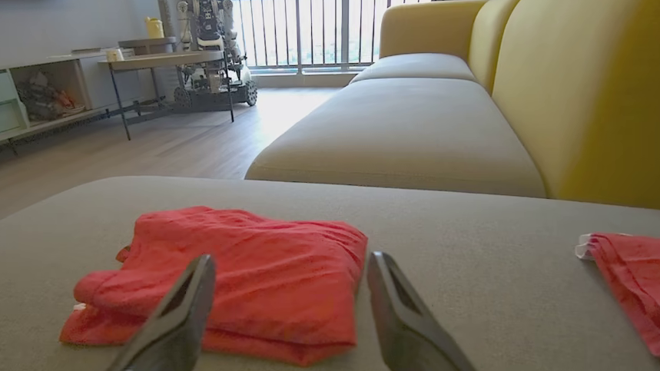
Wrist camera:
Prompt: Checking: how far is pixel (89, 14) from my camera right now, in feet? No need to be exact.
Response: 9 ft.

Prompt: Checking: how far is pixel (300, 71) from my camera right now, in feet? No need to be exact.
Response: 14 ft.

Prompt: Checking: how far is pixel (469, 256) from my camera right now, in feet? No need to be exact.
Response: 1 ft.

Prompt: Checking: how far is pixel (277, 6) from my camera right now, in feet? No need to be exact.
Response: 13 ft.

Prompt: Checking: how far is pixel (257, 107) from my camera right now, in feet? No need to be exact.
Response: 10 ft.

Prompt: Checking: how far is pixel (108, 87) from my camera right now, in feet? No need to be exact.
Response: 8 ft.

